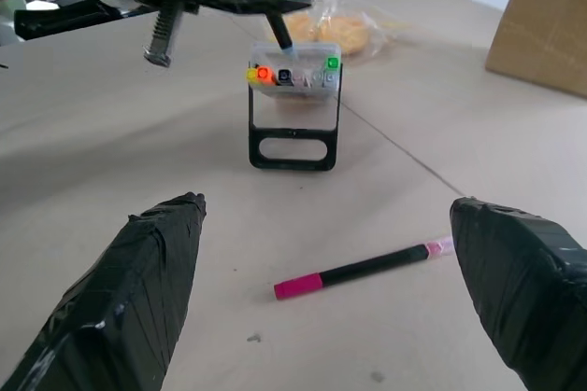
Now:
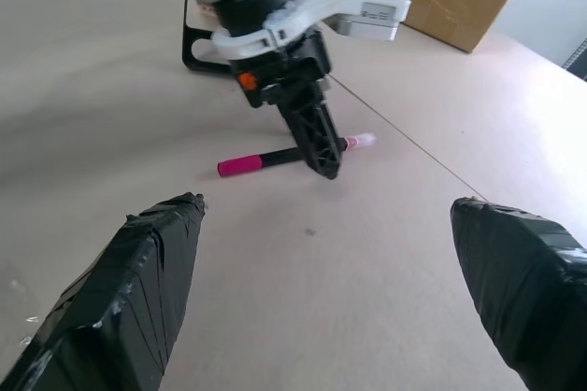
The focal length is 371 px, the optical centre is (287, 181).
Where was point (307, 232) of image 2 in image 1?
[373, 378]
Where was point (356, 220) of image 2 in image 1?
[437, 361]
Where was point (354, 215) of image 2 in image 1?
[434, 353]
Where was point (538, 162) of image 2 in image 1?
out of view
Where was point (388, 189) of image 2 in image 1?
hidden
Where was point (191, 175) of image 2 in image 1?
[245, 298]
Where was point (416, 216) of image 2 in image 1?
hidden
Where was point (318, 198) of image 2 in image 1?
[388, 328]
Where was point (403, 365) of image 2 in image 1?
out of view
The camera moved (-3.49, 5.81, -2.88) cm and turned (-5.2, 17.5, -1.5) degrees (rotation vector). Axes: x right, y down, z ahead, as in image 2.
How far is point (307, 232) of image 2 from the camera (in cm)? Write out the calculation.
Match in image 1: (373, 378)
Lens distortion: small
Without the rotation = (373, 378) rotated by (5.2, -17.5, 1.5) degrees = (252, 334)
Shift in y = 334 − 232 = 102 px
Pixels from centre = 334 − 181 = 153 px
Depth = (focal length × move down − pixels from centre × move ahead) / shift = (371 × 5.81 − 153 × (-2.88)) / 102 = (2155.51 − (-440.64)) / 102 = 2596.15 / 102 = 25.5 cm
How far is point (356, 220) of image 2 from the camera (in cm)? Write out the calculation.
Match in image 1: (437, 361)
Lens distortion: small
Without the rotation = (437, 361) rotated by (5.2, -17.5, 1.5) degrees = (309, 313)
Shift in y = 313 − 220 = 93 px
Pixels from centre = 313 − 181 = 132 px
Depth = (focal length × move down − pixels from centre × move ahead) / shift = (371 × 5.81 − 132 × (-2.88)) / 93 = (2155.51 − (-380.16)) / 93 = 2535.67 / 93 = 27.3 cm
